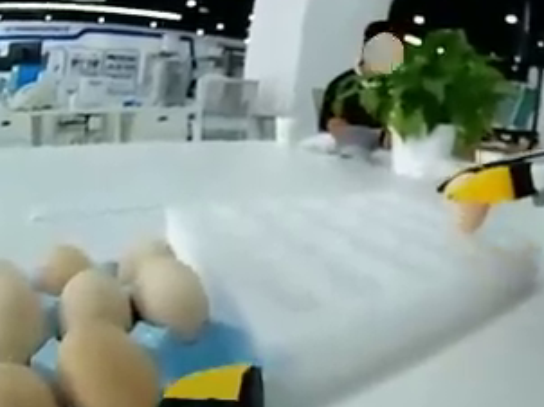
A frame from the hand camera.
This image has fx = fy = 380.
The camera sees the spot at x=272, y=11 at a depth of 141.9 inches.
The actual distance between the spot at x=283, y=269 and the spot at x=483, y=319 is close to 5.9 inches.
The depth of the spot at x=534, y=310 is 9.9 inches.
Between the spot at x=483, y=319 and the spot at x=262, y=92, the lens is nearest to the spot at x=483, y=319.
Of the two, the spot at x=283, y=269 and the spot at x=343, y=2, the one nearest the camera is the spot at x=283, y=269.
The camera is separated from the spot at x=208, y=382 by 4.0 inches.
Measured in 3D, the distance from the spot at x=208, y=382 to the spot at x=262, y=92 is 149.2 inches.
